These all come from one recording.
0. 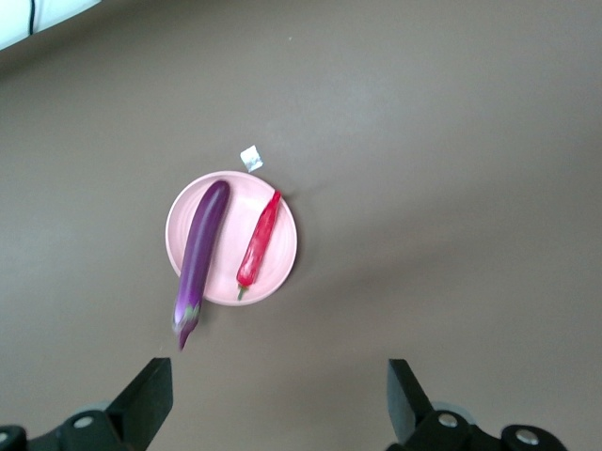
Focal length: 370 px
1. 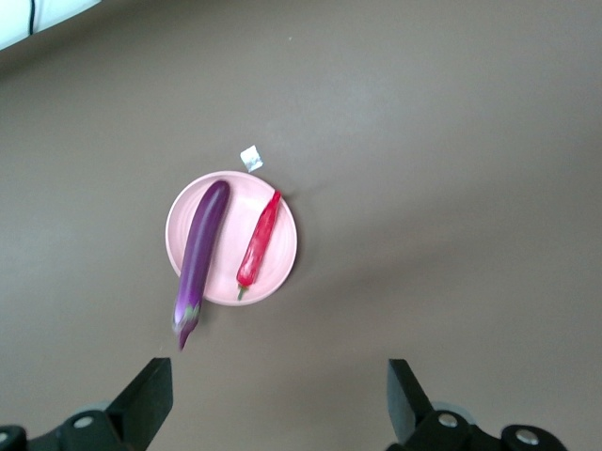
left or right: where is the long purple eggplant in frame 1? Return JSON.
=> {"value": "left"}
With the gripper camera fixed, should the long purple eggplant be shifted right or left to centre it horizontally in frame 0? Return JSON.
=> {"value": "right"}
